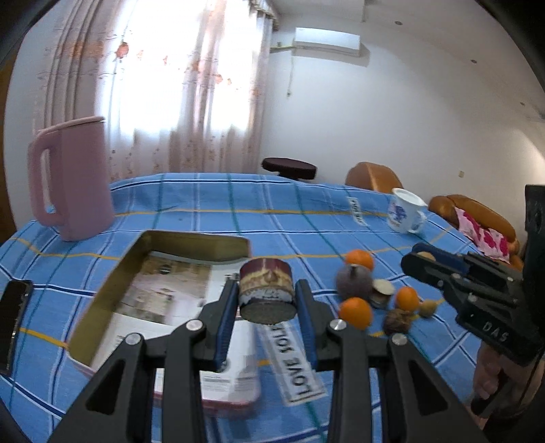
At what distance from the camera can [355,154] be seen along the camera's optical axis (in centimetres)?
228.5

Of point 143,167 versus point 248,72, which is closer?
point 143,167

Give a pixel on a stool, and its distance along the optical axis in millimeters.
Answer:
(289, 167), 2052 millimeters

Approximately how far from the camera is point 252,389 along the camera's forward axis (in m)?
0.135

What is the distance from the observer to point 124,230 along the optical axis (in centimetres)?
31.5

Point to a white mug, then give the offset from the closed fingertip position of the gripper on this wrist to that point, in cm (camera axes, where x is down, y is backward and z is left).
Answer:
(405, 211), offset (-9.0, -31.0, -35.1)

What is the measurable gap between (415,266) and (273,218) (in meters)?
0.323

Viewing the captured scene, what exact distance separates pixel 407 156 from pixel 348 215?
2413mm

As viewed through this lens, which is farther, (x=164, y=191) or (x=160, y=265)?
(x=164, y=191)

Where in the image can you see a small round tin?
(266, 296)

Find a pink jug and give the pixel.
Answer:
(73, 180)

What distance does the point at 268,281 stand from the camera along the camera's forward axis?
0.355 feet

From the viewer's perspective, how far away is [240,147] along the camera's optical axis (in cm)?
210.5

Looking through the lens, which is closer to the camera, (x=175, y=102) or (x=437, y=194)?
(x=175, y=102)

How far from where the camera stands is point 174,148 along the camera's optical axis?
1254 millimetres

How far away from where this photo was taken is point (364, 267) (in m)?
0.239

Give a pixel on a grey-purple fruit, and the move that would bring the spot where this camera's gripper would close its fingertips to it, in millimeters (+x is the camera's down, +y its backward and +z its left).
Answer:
[354, 281], offset (22, -97, -104)

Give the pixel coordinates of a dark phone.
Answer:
[13, 314]

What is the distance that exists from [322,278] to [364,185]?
145.4 centimetres

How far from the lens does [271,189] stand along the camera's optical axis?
469mm

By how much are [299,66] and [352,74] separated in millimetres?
677

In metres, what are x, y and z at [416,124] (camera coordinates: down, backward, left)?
(-1.360, -1.844, -1.886)

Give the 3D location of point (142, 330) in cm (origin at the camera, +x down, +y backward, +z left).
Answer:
(9.7, -16.4, 12.4)
